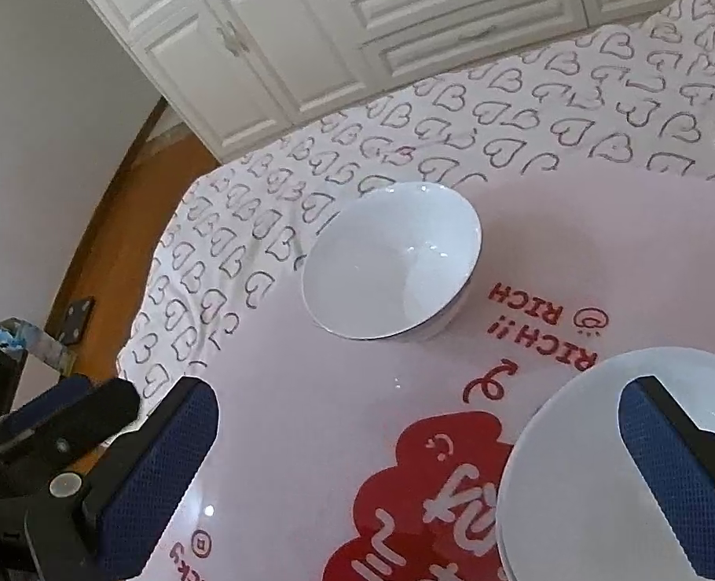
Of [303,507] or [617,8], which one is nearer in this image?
[303,507]

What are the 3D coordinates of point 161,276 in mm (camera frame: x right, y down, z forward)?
(-567, -31, 1323)

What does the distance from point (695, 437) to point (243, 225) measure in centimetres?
124.7

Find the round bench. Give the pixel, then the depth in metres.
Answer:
[701, 259], 0.236 metres

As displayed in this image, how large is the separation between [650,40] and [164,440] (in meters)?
1.232

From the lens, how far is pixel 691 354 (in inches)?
6.28

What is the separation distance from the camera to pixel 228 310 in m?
1.098

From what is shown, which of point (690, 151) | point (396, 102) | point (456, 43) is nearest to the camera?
point (690, 151)

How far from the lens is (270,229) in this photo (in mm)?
1185

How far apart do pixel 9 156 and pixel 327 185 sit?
77.28 inches

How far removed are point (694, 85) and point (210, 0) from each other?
1.484 meters

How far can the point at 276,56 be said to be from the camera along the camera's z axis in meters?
1.564

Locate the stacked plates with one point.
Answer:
[630,503]

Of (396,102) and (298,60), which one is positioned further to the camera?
(298,60)

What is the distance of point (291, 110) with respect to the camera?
1.760 meters

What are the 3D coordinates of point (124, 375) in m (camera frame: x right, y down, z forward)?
(-0.614, 0.232, 1.163)

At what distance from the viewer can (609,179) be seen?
11.73 inches

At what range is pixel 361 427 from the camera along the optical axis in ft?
0.975

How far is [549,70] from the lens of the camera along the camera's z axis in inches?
39.45
